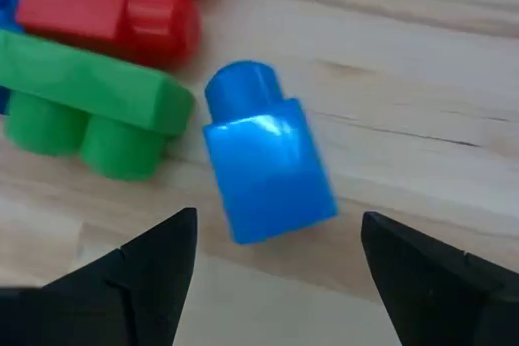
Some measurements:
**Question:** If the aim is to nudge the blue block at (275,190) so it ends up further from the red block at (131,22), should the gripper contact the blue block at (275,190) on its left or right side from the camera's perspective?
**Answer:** Left

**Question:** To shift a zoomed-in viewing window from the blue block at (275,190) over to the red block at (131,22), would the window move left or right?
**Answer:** Left

